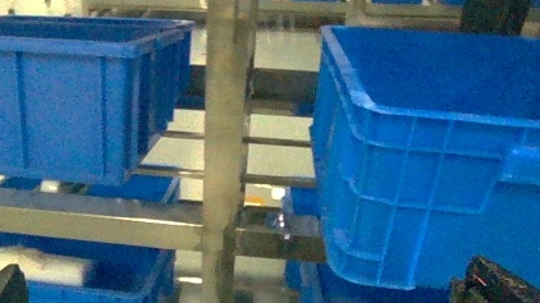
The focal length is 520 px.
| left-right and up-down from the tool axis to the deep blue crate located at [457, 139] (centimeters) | 18.4 right / 11.0 down |
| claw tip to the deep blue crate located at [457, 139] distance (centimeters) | 34.3 |
